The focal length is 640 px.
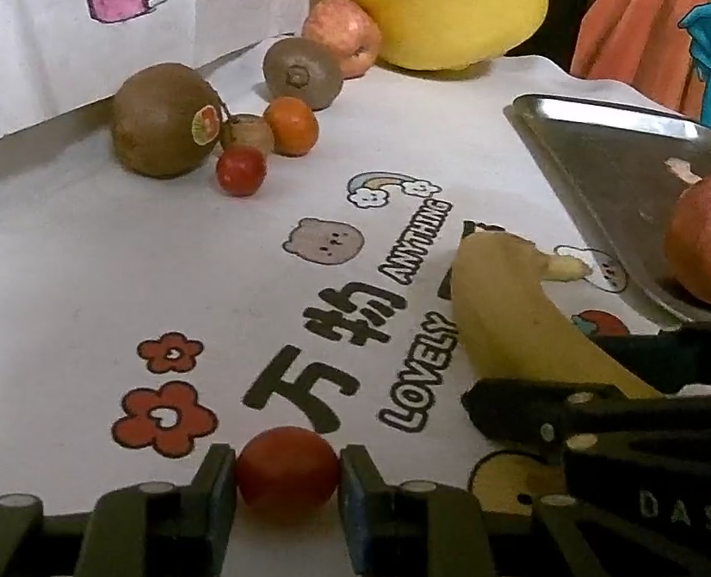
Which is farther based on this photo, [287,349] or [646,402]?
[287,349]

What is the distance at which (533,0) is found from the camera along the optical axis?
48.8 cm

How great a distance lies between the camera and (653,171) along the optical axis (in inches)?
16.93

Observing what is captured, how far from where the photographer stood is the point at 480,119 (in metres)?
0.465

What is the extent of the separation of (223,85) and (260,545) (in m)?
0.338

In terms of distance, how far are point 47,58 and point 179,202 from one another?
0.094 m

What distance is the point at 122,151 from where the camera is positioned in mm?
296

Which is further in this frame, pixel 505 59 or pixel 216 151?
pixel 505 59

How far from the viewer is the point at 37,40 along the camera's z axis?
0.794ft

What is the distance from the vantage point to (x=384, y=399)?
0.207m

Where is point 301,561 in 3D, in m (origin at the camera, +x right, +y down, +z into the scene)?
(-0.013, 0.070, 0.153)

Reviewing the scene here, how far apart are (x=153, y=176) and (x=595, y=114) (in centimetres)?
36.7

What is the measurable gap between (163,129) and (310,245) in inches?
3.63

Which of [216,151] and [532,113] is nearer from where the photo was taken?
[216,151]

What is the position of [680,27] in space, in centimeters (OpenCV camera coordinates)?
(51.2, -40.2, 83.8)

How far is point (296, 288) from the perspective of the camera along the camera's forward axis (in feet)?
0.825

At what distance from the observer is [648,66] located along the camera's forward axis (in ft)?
2.894

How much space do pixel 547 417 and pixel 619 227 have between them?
22.0 centimetres

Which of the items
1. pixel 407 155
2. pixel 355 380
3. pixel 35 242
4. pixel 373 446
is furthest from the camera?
pixel 407 155

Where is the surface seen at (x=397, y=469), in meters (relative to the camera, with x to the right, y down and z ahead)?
(0.013, 0.053, 0.183)

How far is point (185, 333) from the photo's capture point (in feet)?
0.716

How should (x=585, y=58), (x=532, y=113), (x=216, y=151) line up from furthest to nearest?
(x=585, y=58)
(x=532, y=113)
(x=216, y=151)

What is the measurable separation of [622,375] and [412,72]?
0.434m
